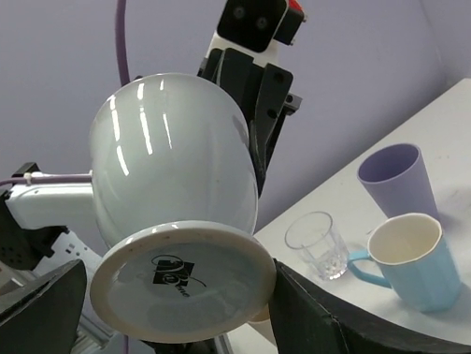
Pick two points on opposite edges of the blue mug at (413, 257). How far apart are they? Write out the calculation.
Real size ~ 10.0 cm
Edge pixels: (395, 291), (434, 219)
Size in pixels = sqrt((434 - 395)**2 + (291 - 219)**2) = 82 px
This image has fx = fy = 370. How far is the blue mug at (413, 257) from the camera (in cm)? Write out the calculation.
Depth = focal length * real size / size in pixels = 370 * 10.0 / 82 = 45.1 cm
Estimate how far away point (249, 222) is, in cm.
14.7
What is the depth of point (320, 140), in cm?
83.4
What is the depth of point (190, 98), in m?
0.158
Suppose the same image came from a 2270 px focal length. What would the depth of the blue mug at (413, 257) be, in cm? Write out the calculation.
Depth = focal length * real size / size in pixels = 2270 * 10.0 / 82 = 276.8 cm
